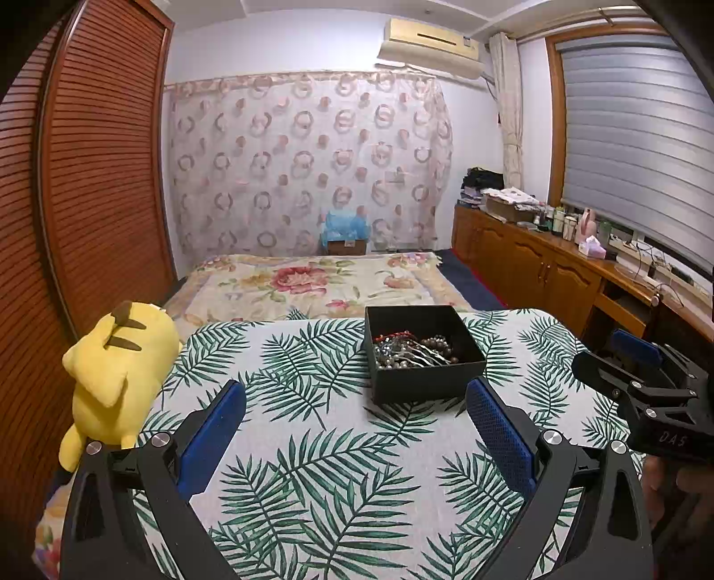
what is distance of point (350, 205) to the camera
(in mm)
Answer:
Approximately 2107 millimetres
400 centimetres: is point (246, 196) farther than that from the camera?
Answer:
No
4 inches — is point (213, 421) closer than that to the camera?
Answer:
Yes
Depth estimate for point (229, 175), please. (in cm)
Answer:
Approximately 178.6 centimetres
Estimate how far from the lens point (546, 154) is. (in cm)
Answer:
Approximately 147.3 centimetres
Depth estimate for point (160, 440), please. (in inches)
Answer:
Approximately 2.3 inches
